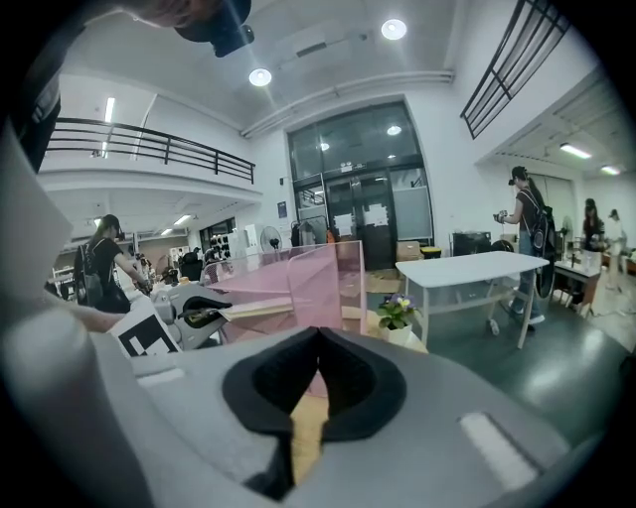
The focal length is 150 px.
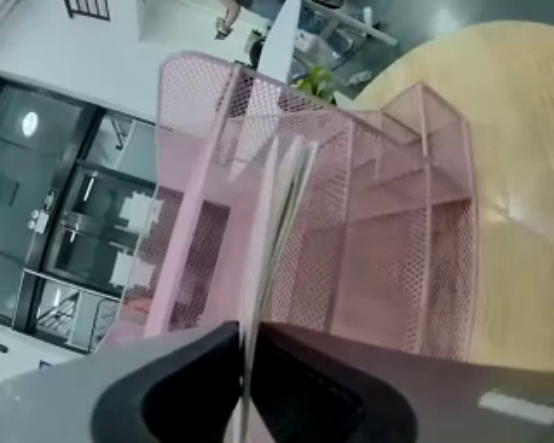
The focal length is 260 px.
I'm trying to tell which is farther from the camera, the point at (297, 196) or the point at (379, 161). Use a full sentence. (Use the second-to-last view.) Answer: Of the point at (297, 196) and the point at (379, 161), the camera is farther from the point at (297, 196).
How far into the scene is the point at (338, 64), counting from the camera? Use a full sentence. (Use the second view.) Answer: The point at (338, 64) appears at a camera distance of 2.05 m.
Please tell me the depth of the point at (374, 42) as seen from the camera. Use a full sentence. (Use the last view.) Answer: The depth at the point at (374, 42) is 1.61 m.
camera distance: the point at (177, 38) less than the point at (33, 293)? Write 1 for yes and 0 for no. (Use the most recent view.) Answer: 0
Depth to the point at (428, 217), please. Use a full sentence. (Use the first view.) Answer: Relative to the camera, the point at (428, 217) sits at a depth of 2.91 m.
